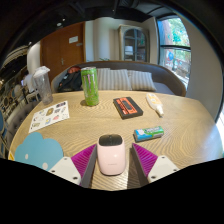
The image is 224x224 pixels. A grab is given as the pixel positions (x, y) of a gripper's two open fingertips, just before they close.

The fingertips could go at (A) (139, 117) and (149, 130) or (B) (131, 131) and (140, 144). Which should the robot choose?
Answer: B

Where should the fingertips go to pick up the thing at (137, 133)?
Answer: [[139, 127], [150, 145]]

